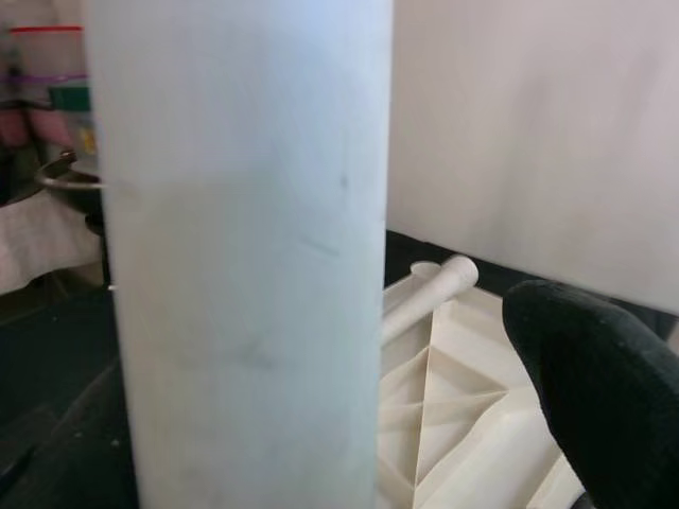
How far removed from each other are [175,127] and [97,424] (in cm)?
4.1

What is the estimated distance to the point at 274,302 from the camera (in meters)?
0.050

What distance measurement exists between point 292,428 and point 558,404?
0.163 feet

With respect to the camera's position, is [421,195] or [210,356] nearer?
[210,356]

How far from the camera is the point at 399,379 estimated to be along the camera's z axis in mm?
523

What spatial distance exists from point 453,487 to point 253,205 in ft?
1.381

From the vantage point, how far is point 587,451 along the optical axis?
7.1 cm

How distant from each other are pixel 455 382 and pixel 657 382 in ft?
1.593

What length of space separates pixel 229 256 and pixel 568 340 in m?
0.062

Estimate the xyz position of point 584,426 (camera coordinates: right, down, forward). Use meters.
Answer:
(0.040, 0.028, 0.071)

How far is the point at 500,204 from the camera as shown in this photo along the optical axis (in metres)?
0.762

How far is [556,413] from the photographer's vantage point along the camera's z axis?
7.6 centimetres

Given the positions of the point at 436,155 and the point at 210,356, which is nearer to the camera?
the point at 210,356

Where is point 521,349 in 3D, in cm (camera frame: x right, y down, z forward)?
(3.7, 1.9, 8.9)

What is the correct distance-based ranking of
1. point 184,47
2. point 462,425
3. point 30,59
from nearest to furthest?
point 184,47, point 462,425, point 30,59

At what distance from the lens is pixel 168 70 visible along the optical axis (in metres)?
0.043

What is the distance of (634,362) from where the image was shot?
6.5 cm

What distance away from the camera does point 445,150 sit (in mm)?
785

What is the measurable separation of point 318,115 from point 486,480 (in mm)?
440

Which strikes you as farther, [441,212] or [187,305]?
[441,212]

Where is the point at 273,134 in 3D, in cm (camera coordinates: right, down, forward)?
(-0.8, -1.3, 4.6)

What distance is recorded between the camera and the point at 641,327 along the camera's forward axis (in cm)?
7.1

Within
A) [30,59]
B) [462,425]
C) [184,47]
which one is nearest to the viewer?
[184,47]
